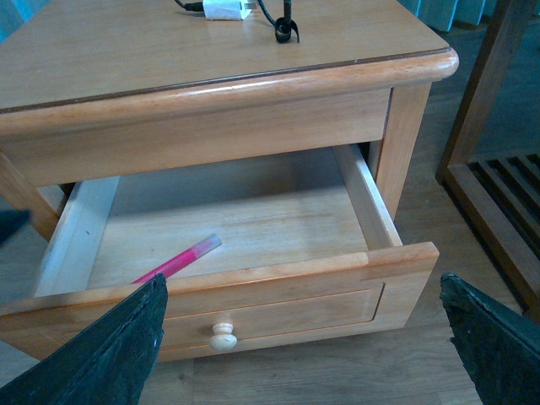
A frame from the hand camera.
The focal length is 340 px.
How distant is the round pale knob from the gripper fingertips, in cm? No need to be exact. Leave out the unit.
Answer:
22
How distant is the pink marker from the gripper fingertips, in cm? No need to be exact. Leave out the unit.
Answer:
32
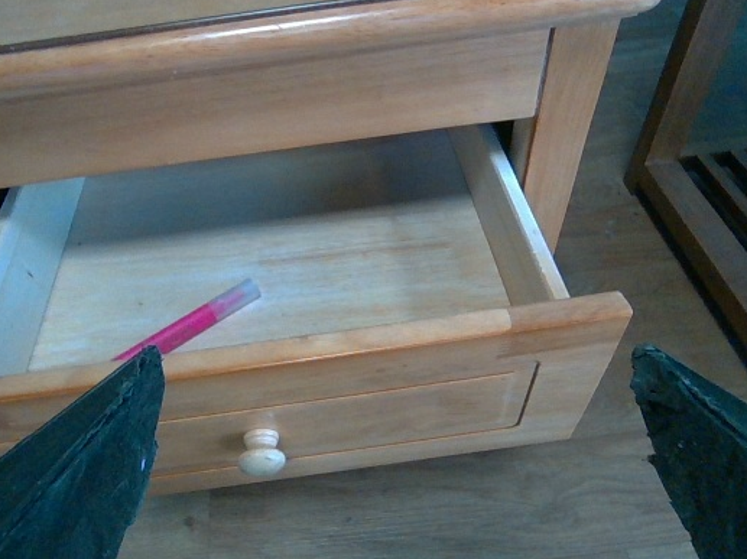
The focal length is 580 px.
How distant is the pulled-out light-brown wooden drawer at x=455, y=386 from the gripper fingertips, in cm? No need to be exact. Leave out the unit.
Answer:
21
